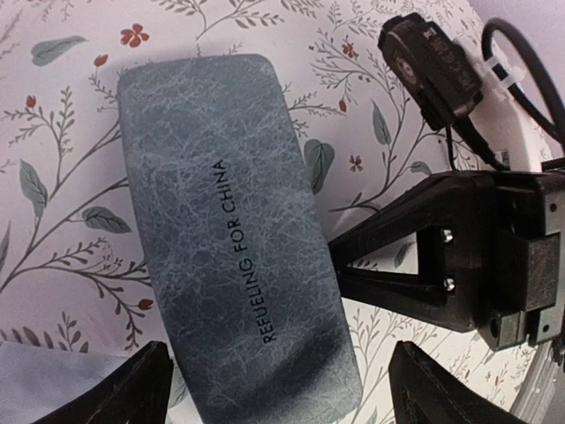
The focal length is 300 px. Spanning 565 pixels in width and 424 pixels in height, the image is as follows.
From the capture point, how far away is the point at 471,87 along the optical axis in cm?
10.0

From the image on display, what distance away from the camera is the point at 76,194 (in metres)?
0.112

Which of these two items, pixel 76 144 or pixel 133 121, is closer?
pixel 133 121

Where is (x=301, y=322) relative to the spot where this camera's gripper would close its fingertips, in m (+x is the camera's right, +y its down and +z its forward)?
(0.008, -0.010, 0.011)

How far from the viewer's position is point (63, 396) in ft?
0.297

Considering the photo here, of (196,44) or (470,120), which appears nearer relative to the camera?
(470,120)

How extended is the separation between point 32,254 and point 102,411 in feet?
0.283

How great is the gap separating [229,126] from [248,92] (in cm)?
1.7

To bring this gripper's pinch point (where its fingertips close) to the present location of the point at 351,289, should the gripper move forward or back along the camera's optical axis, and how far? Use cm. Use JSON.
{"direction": "forward", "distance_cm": 3.6}

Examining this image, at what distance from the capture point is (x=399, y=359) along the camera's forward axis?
8.7cm

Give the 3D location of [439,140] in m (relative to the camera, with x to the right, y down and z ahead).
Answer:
(0.127, -0.053, 0.213)

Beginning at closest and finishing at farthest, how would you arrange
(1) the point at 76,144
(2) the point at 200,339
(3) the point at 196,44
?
(2) the point at 200,339
(1) the point at 76,144
(3) the point at 196,44

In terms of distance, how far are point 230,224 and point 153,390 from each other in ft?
0.205

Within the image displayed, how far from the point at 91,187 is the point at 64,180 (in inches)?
0.56

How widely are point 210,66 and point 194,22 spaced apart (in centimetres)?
7.0

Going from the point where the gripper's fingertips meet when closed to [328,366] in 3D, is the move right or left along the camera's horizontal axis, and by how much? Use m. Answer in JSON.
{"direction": "right", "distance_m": 0.019}

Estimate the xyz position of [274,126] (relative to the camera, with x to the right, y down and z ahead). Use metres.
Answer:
(-0.002, -0.031, 0.113)

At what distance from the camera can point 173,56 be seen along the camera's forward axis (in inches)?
5.49

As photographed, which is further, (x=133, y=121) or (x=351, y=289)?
(x=351, y=289)

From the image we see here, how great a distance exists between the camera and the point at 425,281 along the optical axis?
5.12 inches

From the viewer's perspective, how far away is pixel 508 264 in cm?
8.8

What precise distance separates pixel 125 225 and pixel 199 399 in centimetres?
7.7

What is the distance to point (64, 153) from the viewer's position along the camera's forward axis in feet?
0.366

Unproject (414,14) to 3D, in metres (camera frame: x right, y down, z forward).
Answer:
(0.060, -0.087, 0.107)

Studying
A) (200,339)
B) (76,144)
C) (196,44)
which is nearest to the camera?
(200,339)

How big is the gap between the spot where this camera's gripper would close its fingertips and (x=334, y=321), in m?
0.027

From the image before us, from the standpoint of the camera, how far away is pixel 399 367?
8.6 centimetres
